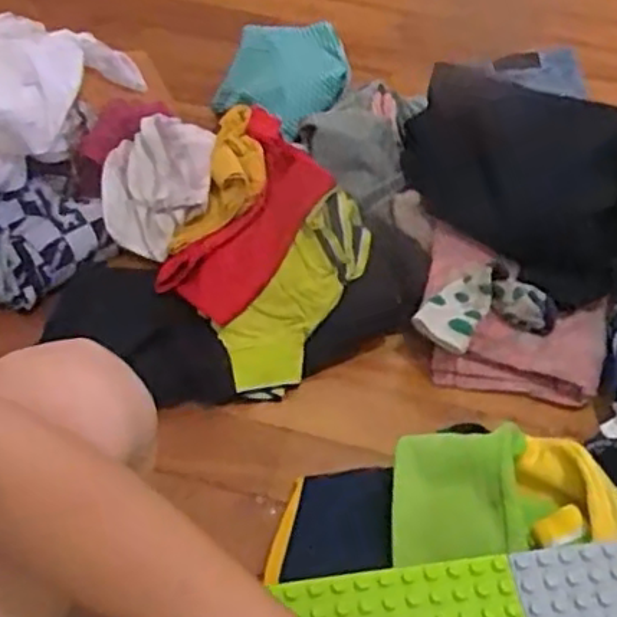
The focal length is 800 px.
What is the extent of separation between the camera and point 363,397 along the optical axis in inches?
39.67

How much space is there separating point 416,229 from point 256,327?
250 mm

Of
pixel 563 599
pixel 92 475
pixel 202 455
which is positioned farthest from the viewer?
pixel 202 455

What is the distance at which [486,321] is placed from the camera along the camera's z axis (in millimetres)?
984

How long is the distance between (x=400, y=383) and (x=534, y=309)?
18.5 centimetres

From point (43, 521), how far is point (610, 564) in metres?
0.385

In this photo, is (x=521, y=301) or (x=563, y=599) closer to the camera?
(x=563, y=599)

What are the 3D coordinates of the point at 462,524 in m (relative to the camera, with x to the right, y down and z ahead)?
(0.140, 0.196, 0.725)

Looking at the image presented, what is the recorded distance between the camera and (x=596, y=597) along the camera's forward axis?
53.4cm

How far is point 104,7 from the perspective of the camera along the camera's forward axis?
145.6 cm

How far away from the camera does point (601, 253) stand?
1.027 metres

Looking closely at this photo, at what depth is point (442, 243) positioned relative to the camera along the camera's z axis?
1.041 meters

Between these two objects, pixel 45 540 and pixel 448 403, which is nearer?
pixel 45 540

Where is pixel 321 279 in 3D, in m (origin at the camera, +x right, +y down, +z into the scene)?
(0.016, -0.034, 0.974)

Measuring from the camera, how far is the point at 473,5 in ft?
4.923

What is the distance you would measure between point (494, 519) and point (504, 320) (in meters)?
0.302

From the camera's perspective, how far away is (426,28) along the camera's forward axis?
151.1 cm

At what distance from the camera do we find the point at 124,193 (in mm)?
1077

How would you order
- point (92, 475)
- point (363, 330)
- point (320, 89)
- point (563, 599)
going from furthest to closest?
point (320, 89)
point (363, 330)
point (563, 599)
point (92, 475)

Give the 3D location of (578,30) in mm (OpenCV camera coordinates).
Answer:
(477, -489, 1440)

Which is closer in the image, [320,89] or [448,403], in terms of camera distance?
[448,403]

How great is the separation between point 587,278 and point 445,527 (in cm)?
46.2

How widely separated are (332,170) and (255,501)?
16.61 inches
